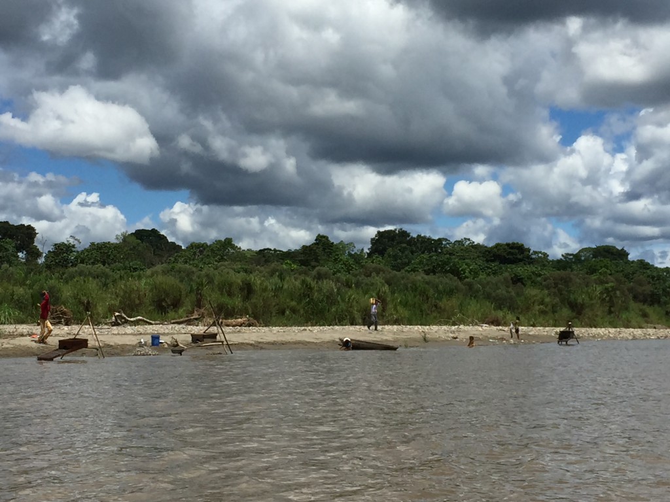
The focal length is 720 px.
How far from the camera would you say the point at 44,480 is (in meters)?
8.52

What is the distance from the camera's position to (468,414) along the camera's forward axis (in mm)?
13945

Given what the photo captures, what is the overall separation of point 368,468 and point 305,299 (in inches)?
1099

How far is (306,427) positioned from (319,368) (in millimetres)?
10029

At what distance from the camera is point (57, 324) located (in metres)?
30.7

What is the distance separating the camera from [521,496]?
26.2ft

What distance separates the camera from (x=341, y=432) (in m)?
11.8

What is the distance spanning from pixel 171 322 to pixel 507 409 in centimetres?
2111

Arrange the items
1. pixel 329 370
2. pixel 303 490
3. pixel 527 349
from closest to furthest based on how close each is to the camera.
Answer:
1. pixel 303 490
2. pixel 329 370
3. pixel 527 349

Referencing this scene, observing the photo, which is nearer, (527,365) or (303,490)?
(303,490)

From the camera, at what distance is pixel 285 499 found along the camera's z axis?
7.79m

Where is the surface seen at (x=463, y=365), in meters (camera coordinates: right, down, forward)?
(4.36, 3.87, 24.27)

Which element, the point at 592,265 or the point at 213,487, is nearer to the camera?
the point at 213,487

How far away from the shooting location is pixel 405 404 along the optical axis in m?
15.1

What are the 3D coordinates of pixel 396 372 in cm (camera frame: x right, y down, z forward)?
(183, 362, 2125)

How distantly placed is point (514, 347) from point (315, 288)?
34.9ft

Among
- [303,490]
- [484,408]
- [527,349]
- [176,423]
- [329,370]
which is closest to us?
[303,490]

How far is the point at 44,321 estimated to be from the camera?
25.3 m

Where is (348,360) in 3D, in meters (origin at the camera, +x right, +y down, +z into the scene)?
(0.47, 3.88, 25.33)

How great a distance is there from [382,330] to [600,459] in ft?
84.2

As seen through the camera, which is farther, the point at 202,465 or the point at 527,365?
the point at 527,365

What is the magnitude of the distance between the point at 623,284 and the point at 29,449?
56306mm

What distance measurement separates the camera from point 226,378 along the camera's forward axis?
63.0 feet
